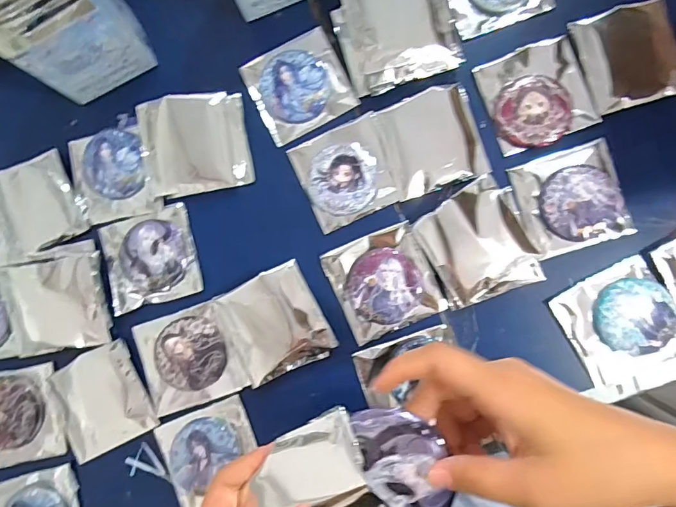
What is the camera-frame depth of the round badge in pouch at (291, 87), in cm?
45.0
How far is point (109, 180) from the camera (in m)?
0.453
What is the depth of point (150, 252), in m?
0.452
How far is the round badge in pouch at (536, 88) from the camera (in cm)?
43.0
